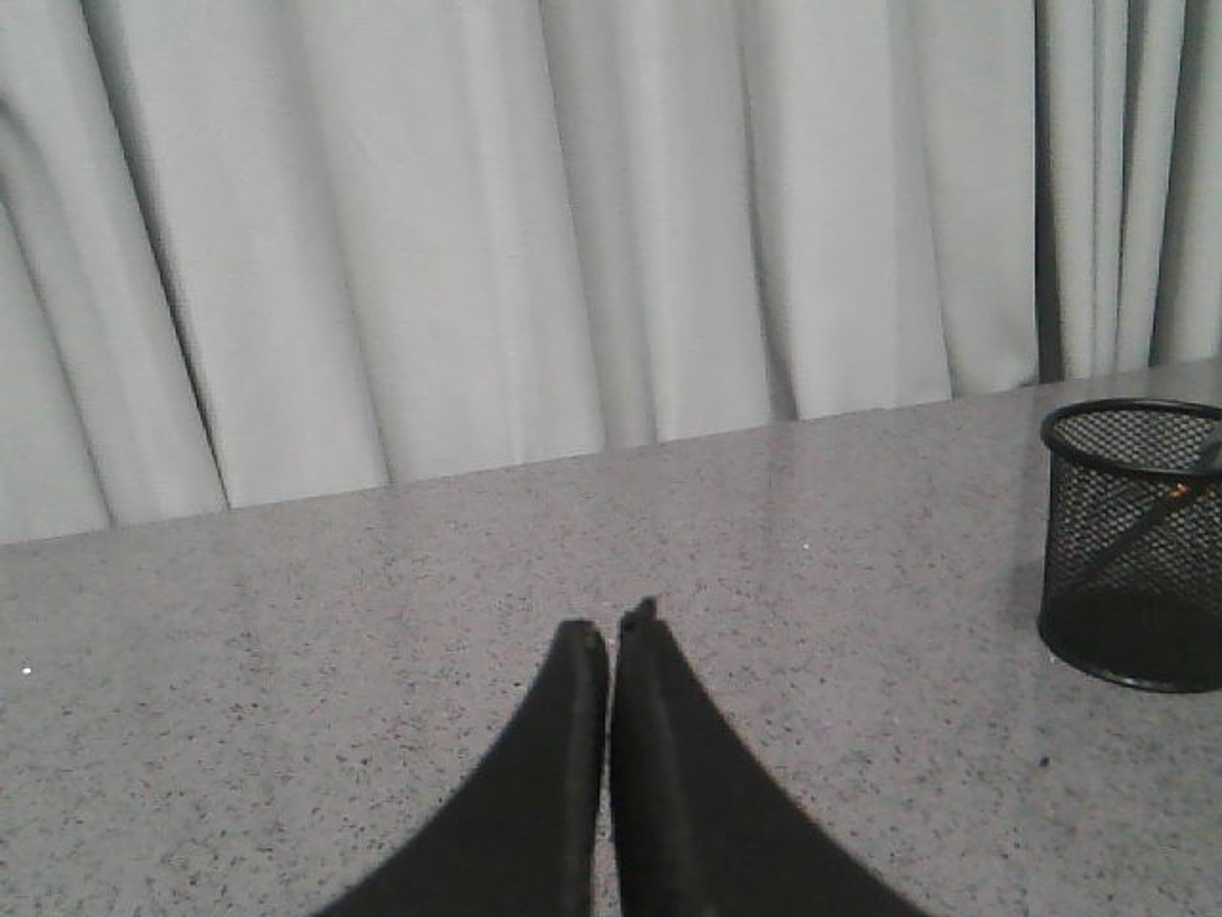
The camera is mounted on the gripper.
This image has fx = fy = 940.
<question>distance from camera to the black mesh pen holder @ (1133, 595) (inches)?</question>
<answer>14.9 inches</answer>
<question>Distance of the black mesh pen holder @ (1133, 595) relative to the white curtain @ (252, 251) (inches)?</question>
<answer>19.8 inches</answer>
